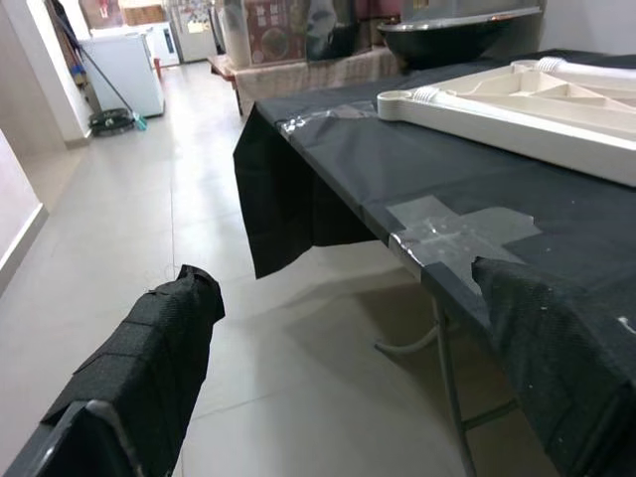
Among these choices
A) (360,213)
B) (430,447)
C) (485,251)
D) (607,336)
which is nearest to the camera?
(607,336)

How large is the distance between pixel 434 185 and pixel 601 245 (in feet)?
0.572

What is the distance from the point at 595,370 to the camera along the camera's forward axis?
0.212 ft

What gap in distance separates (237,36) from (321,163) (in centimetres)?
95.0

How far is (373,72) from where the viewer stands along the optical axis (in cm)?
140.0

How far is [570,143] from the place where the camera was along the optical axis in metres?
0.449

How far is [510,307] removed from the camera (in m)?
0.089

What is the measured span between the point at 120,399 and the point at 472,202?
0.397m

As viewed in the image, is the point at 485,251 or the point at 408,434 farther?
the point at 408,434

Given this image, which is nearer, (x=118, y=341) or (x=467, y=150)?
(x=118, y=341)

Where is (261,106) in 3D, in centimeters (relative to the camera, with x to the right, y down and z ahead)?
(-14.2, -27.3, 84.1)

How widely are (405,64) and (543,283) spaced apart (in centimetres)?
124.5

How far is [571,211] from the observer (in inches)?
14.97

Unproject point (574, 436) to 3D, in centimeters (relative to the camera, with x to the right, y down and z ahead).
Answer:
(4.1, 3.3, 6.8)

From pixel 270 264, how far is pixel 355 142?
60.0 centimetres

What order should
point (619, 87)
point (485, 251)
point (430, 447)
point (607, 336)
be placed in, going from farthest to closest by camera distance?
point (430, 447) → point (619, 87) → point (485, 251) → point (607, 336)

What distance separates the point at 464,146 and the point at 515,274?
0.497 metres

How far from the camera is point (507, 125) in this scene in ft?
1.671

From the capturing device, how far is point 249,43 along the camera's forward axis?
49.86 inches

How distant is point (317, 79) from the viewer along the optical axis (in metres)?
1.346

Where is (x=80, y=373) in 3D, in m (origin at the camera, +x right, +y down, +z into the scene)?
(-0.040, 0.022, 0.064)

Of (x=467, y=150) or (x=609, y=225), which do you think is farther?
(x=467, y=150)

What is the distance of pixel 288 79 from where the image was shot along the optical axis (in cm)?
131.7
